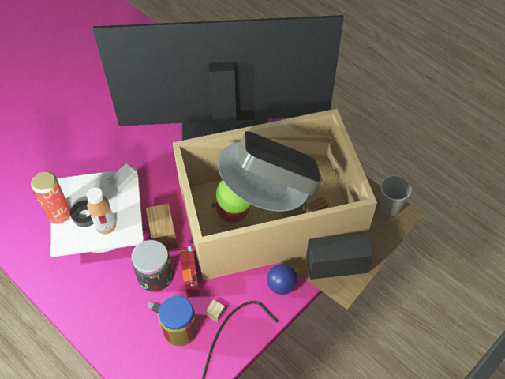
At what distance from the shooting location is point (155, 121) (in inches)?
63.64

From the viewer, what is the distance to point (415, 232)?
2.243m

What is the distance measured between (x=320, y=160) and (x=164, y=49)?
18.96 inches

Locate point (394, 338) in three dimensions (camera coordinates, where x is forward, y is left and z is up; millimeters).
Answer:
(2044, -429, -451)

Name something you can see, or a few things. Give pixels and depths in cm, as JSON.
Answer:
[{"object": "cube", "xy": [215, 310], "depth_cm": 141.7}]

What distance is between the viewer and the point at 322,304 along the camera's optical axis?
2.105 meters

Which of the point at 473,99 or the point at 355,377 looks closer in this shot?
the point at 355,377

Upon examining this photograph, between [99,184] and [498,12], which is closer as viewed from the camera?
[99,184]

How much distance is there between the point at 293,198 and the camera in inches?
56.65

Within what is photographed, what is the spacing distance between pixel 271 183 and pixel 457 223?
1038 mm

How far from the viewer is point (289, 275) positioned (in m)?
1.425

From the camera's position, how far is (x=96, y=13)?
194.9 cm

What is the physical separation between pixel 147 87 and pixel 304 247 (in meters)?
0.501

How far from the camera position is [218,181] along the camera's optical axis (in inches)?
63.98

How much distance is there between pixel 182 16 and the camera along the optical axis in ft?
9.209

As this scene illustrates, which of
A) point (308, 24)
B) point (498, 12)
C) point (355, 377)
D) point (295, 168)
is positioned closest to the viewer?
point (308, 24)

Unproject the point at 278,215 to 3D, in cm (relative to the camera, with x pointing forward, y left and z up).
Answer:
(157.4, -6.2, -6.0)

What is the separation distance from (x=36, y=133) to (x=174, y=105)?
39.7cm
